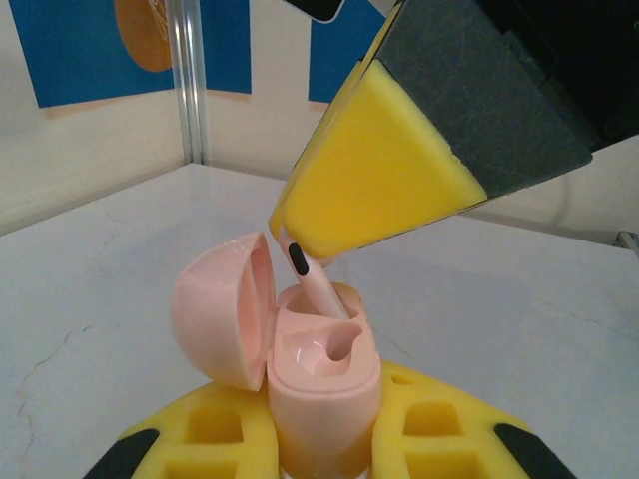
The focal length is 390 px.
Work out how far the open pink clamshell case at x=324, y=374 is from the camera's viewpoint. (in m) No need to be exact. 0.07 m
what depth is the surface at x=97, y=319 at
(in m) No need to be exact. 0.34 m
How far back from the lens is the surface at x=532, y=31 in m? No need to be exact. 0.10 m
